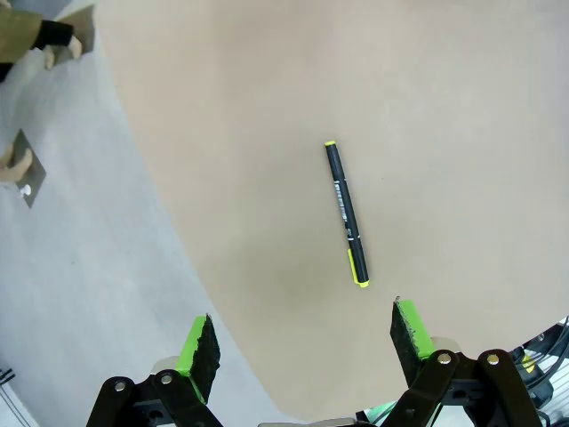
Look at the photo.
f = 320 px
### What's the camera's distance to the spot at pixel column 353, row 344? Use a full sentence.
The z-distance from the camera to the spot at pixel column 353, row 344 is 0.304 m.

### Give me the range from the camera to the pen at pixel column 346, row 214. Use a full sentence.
The distance between the lens and the pen at pixel column 346, row 214 is 0.274 m.

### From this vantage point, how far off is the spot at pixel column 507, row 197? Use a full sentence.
The spot at pixel column 507, row 197 has a depth from the camera of 0.251 m.

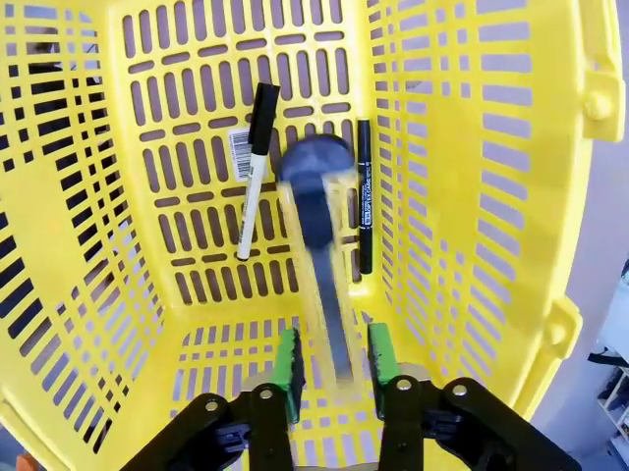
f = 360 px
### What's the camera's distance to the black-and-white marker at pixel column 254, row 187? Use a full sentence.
The z-distance from the camera to the black-and-white marker at pixel column 254, row 187 is 0.253 m.

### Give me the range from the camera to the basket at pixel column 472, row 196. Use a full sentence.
The distance between the lens and the basket at pixel column 472, row 196 is 0.152 m.

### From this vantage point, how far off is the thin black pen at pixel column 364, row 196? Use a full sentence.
The thin black pen at pixel column 364, row 196 has a depth from the camera of 0.272 m.

